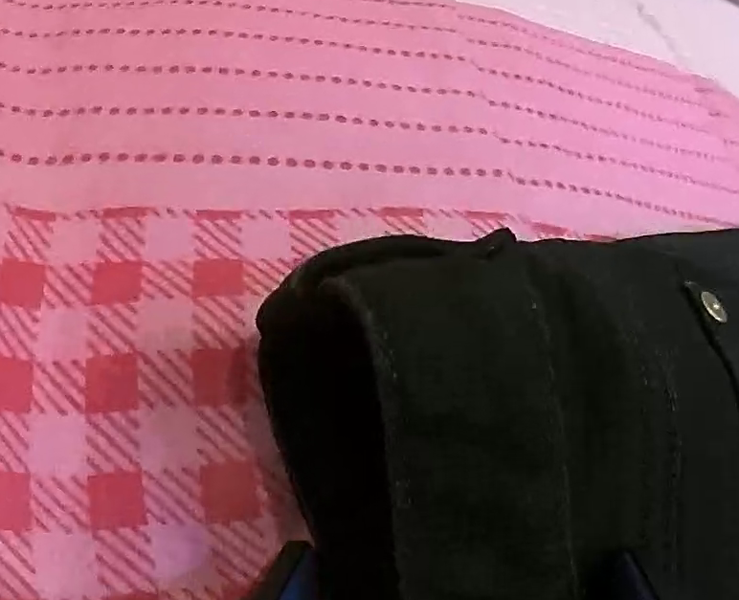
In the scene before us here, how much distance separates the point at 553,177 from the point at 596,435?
12.8 cm

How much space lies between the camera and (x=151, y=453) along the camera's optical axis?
0.126m

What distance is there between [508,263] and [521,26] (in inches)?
8.06

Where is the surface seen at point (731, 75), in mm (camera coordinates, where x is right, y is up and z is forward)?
(247, 174, 345)

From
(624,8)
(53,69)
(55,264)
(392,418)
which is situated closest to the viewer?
(392,418)

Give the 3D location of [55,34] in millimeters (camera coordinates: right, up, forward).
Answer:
(-119, 102, 182)

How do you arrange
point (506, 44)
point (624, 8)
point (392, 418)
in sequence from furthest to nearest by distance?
1. point (624, 8)
2. point (506, 44)
3. point (392, 418)

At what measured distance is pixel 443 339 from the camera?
0.098 meters

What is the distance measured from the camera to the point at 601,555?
0.335ft

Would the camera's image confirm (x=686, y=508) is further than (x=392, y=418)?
Yes

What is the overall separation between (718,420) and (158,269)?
15.0cm

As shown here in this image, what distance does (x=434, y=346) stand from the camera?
0.096 meters

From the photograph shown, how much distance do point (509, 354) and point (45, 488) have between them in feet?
0.335

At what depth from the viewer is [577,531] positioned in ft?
0.335

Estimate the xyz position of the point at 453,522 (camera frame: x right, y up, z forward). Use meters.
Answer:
(0.013, -0.036, 0.090)

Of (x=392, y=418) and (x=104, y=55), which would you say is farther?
(x=104, y=55)

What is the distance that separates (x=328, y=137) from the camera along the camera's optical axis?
18.9 cm

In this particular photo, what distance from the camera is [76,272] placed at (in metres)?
0.142

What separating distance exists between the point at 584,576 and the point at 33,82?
0.213 m

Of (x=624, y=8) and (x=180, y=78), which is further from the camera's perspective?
(x=624, y=8)

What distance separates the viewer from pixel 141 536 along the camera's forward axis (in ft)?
0.375

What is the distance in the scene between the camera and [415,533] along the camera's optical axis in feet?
0.290

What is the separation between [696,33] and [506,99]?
25.4 centimetres
